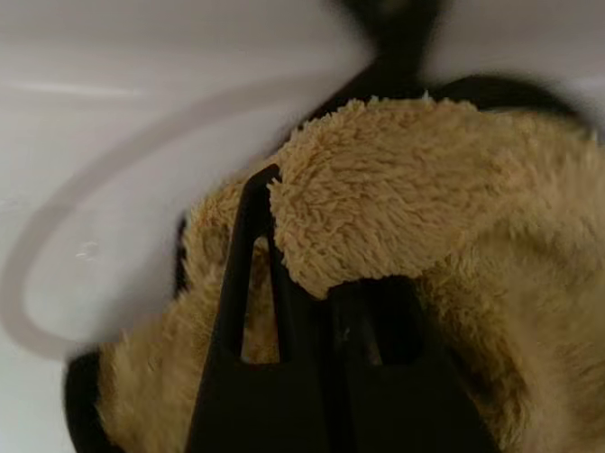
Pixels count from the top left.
How far away from the viewer does pixel (395,16) sit? (Unit: mm)
169
Roughly how far is pixel (231,10) from pixel (16,131) in the actual scene? (Unit: mm)
78
Guess how far pixel (28,240) is from the lens. (Unit: mm)
182
I want to know how far pixel (83,278) is from the camera. (Unit: mm)
183
